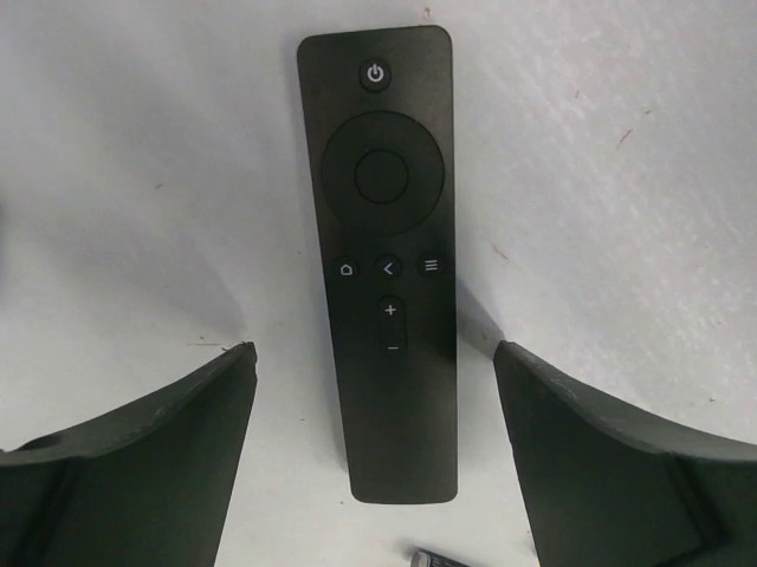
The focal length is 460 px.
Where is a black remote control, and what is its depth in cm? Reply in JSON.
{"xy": [376, 88], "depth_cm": 11.4}
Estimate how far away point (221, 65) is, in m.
0.125
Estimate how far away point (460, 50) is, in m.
0.120
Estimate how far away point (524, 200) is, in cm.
13.3
